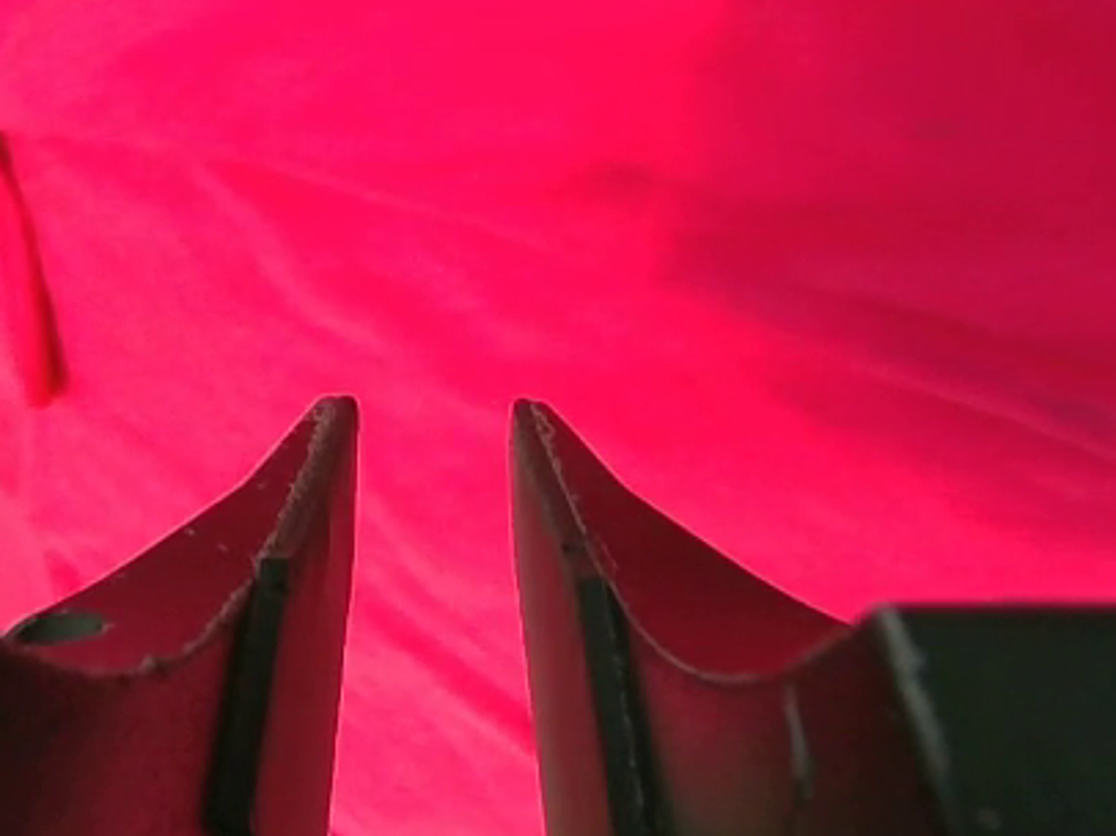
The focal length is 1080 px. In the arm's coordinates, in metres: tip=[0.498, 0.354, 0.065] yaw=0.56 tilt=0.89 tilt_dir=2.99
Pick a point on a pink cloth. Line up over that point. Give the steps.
Pink cloth: at (746, 39)
Spot straight below the gripper: (619, 330)
Offset right in the picture ≈ 0.021 m
Offset up in the picture ≈ 0.051 m
Picture right, in the arm's axes = (cos(yaw), sin(yaw)) = (cos(0.56), sin(0.56)) = (0.847, 0.531)
Picture up, in the arm's axes = (-sin(yaw), cos(yaw)) = (-0.531, 0.847)
Move = offset right × picture right + offset up × picture up = 0.021 × (0.847, 0.531) + 0.051 × (-0.531, 0.847) = (-0.009, 0.054) m
Goal = tip + move = (0.498, 0.354) + (-0.009, 0.054) = (0.489, 0.408) m
Distance to move = √((-0.009)² + 0.054²) = 0.055 m
Lined up already (within 0.02 m)? 0.055 ≥ 0.02, so no
